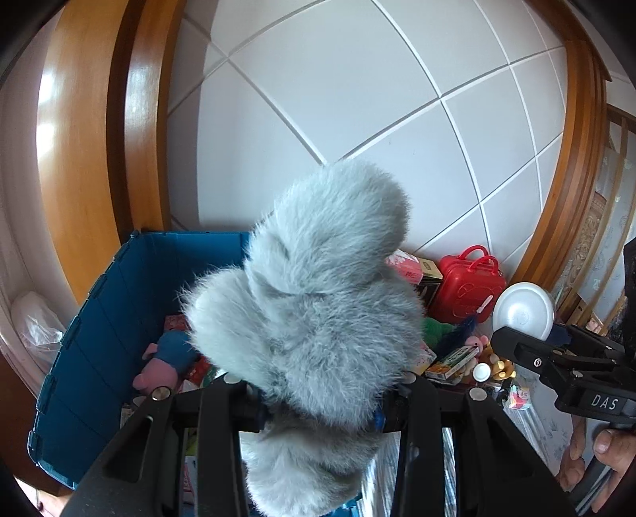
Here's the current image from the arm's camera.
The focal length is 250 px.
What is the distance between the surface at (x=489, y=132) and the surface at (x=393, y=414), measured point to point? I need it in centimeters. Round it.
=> approximately 94 centimeters
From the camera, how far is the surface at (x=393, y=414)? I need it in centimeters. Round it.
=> approximately 7 centimeters
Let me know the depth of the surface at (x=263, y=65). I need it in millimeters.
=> approximately 431 millimeters
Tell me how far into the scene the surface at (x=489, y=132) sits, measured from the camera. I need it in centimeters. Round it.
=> approximately 60 centimeters
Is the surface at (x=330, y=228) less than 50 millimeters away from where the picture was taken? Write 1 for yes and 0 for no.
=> 0
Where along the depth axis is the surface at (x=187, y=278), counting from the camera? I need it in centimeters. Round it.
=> approximately 58 centimeters
